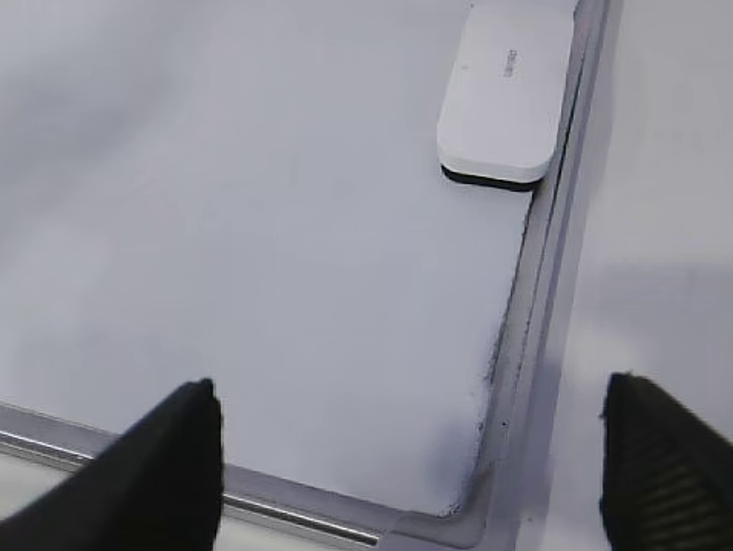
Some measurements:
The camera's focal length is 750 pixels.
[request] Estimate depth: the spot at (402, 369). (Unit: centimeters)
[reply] 33.5 centimeters
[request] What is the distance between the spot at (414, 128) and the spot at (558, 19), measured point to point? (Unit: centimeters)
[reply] 10.8 centimeters
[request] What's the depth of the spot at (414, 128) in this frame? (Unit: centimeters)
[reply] 42.6 centimeters
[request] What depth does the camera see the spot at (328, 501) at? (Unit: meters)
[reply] 0.295 meters
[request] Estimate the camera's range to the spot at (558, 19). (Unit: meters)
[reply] 0.434 meters
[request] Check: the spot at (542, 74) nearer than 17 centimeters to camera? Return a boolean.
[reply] false
